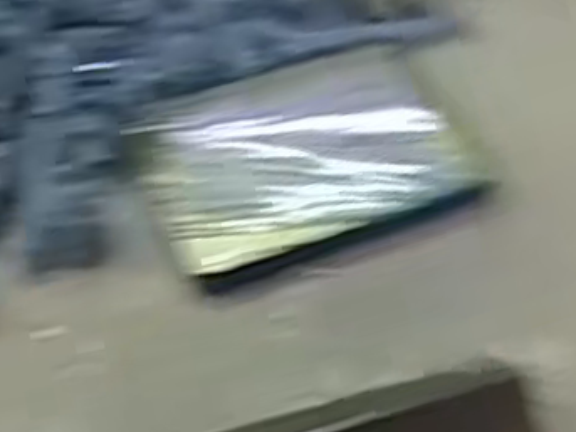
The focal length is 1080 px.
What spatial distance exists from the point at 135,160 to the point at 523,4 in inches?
7.99

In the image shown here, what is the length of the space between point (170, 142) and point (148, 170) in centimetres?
1.7

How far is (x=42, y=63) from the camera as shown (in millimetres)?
428

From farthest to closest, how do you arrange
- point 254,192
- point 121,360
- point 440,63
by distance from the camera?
point 440,63 > point 254,192 > point 121,360

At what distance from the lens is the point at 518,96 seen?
45.8 cm

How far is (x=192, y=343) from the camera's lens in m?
0.382

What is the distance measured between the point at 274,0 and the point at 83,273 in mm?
155

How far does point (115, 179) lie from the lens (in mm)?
413

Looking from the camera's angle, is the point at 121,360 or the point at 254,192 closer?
the point at 121,360

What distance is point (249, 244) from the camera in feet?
1.340

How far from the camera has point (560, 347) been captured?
376 mm

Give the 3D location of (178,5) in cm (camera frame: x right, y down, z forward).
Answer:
(-4.5, -8.7, 45.6)

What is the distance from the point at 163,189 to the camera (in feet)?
1.363

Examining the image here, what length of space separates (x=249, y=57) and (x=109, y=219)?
9.8 cm

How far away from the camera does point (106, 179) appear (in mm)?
413

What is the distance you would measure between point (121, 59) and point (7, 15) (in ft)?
0.154

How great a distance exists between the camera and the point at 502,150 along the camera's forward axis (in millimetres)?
436

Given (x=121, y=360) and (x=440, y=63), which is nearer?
(x=121, y=360)

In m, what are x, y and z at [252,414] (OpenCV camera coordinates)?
(-0.012, 0.068, 0.366)

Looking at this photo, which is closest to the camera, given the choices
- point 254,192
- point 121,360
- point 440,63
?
point 121,360

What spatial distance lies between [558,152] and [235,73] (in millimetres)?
136

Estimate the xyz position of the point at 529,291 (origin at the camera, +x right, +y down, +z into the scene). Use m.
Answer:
(0.088, 0.027, 0.390)
